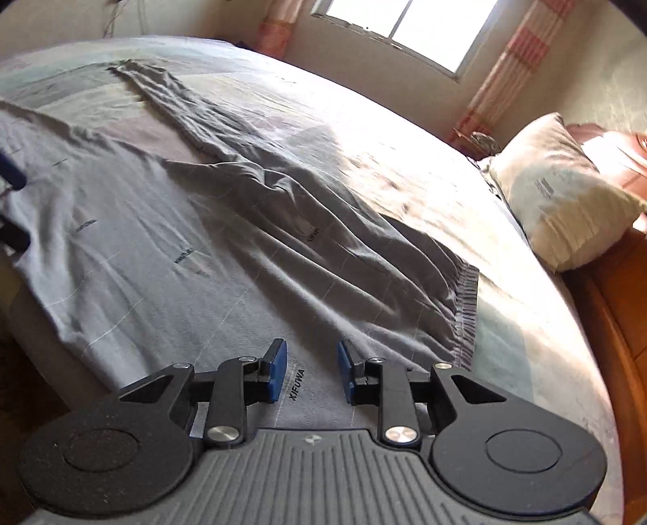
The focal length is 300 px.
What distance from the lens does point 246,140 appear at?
0.349 m

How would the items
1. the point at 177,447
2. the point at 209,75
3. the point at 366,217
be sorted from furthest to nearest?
the point at 209,75
the point at 366,217
the point at 177,447

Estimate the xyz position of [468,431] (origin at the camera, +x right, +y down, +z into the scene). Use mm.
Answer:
(34, 34, 53)

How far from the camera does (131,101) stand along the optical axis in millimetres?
349

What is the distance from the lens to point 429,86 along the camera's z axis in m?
1.968

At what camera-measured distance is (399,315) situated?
0.777 ft

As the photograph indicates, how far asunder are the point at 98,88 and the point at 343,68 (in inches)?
92.60

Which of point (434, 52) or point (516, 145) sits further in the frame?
point (434, 52)

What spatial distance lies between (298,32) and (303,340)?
112.62 inches

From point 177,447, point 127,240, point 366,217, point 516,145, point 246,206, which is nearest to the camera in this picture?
point 177,447

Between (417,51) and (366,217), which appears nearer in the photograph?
(366,217)

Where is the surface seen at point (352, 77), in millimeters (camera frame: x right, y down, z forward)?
(325, -1689, 2119)

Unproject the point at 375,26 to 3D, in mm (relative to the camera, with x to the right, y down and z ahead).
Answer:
(534, -2178, 1891)

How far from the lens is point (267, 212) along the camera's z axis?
0.248 metres

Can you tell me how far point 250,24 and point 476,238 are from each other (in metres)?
2.856

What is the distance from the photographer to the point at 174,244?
0.202 metres

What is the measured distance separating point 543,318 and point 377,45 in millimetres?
2527

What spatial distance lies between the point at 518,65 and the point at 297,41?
1865 millimetres

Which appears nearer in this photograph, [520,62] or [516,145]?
[516,145]

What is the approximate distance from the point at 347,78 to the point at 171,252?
8.491 ft

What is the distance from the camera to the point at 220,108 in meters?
0.417

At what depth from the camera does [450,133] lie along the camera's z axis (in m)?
2.091

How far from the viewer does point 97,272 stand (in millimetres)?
160
